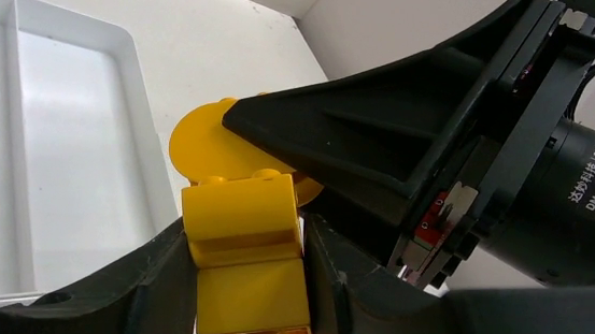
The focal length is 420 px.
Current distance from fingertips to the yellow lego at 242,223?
1.3 inches.
